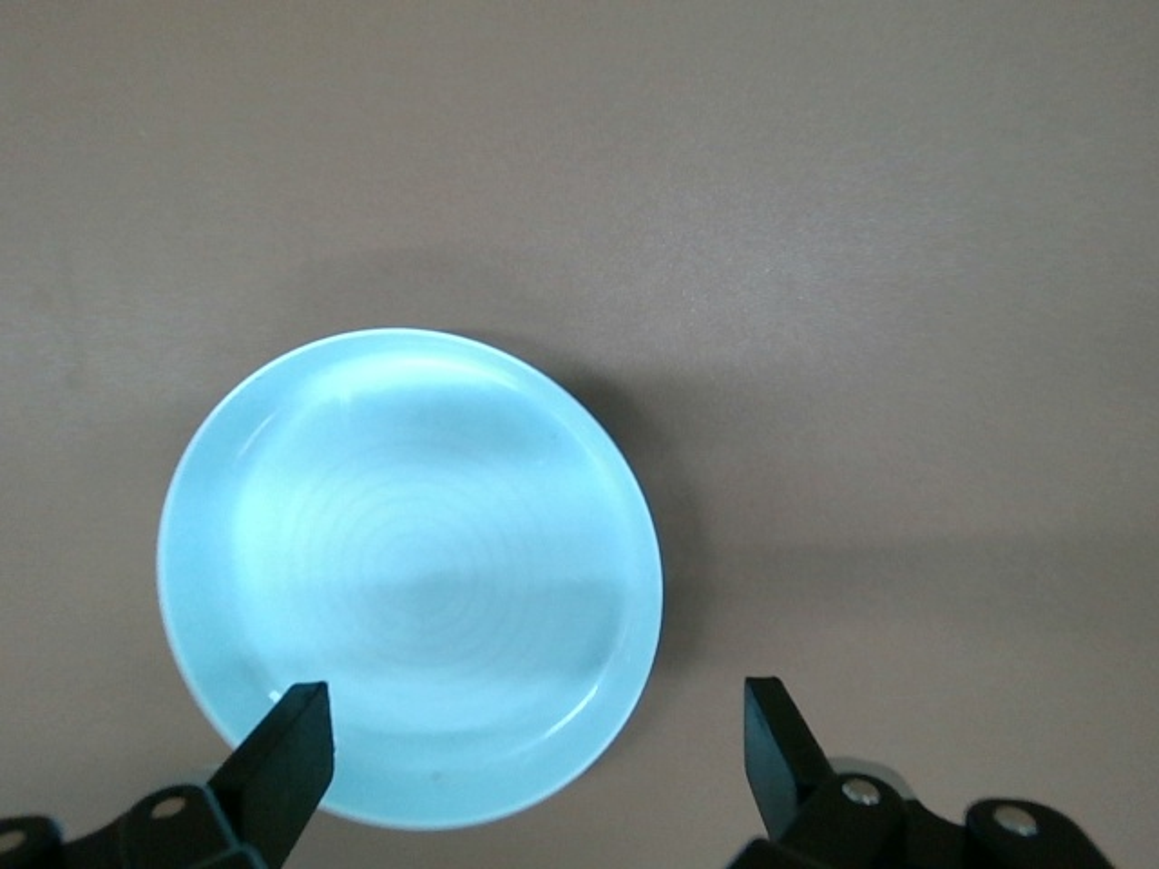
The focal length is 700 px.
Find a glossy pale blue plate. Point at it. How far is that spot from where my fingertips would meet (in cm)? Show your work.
Where the fingertips would meet: at (538, 692), depth ≈ 16.4 cm
Glossy pale blue plate: at (404, 524), depth ≈ 27.4 cm
Ahead = object depth - fingertip depth = 27.4 - 16.4 = 11.0 cm
Right of the fingertips ≈ -5.9 cm
Down from the fingertips ≈ -2.6 cm
Total distance = sqrt(ahead^2 + right^2 + down^2) = sqrt(11.0^2 + (-5.9)^2 + (-2.6)^2) = 12.8 cm
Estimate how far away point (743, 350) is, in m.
0.257
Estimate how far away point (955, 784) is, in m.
0.272
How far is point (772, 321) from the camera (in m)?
0.254
